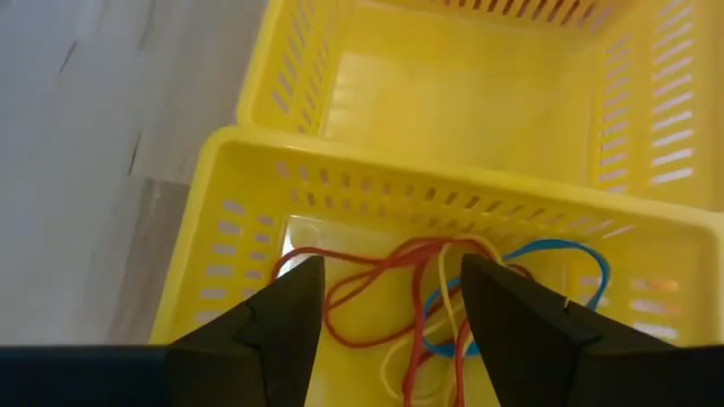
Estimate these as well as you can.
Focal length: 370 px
(1) what in-plane offset gets the end effector aligned with the yellow basket at [441, 114] in the wrist cam view
(Unit: centimetres)
Solution: right: 2.6 centimeters; up: 3.8 centimeters
